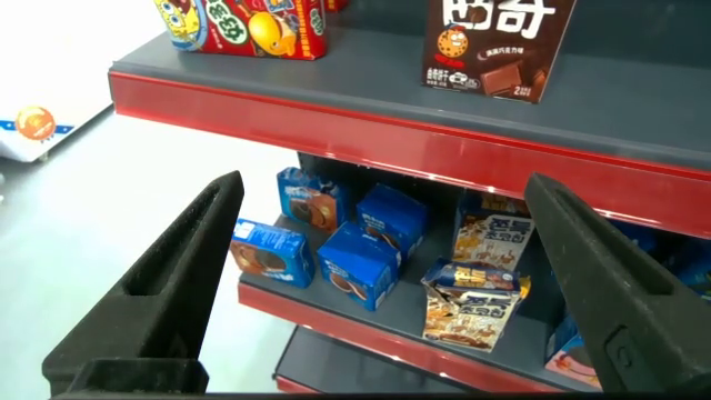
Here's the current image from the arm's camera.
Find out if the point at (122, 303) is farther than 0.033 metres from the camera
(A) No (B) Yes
B
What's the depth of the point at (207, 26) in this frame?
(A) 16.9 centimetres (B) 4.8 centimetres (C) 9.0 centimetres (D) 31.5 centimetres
D
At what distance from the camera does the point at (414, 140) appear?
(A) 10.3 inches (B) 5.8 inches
A
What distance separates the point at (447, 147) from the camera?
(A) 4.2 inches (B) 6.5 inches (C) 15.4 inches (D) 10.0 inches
D
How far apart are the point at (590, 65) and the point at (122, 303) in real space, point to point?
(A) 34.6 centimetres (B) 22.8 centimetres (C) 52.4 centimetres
A
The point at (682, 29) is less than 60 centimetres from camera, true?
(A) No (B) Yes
B
